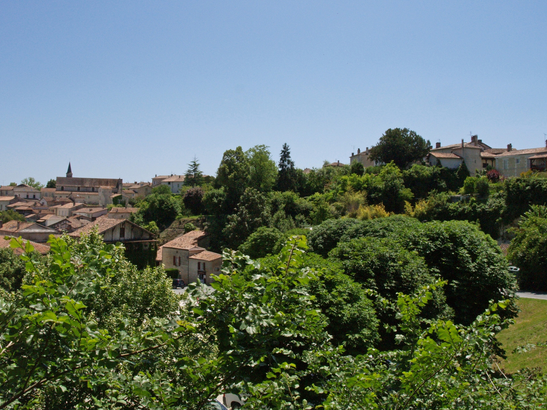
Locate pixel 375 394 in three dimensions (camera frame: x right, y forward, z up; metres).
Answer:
(1.13, 4.31, -2.09)

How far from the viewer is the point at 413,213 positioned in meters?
41.9

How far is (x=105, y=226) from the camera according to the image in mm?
38518

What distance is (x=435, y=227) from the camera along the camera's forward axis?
18.0 metres

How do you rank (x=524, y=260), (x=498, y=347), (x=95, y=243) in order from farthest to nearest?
1. (x=524, y=260)
2. (x=498, y=347)
3. (x=95, y=243)

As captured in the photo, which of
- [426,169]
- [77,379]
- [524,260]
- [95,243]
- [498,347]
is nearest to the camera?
[77,379]

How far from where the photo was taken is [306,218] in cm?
4908

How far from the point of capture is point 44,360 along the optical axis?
3.65 m

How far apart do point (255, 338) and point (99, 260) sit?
5.92ft

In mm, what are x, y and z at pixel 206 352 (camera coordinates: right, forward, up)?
(-755, 4412, -1662)

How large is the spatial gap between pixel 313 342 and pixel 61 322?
336 centimetres

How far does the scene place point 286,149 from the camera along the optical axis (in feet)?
197

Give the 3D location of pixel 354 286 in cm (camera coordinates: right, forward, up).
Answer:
(257, 1233, -256)

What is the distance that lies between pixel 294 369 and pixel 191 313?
5.03ft

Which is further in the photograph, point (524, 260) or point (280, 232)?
point (280, 232)

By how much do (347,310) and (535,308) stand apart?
16306 mm

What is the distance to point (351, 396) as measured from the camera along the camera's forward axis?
4.24m

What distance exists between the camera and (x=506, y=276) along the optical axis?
53.2ft

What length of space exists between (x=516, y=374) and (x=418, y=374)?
1877mm

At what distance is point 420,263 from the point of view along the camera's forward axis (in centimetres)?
1504

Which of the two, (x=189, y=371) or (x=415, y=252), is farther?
(x=415, y=252)

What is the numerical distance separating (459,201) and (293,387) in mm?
41577

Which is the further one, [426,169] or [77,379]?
[426,169]
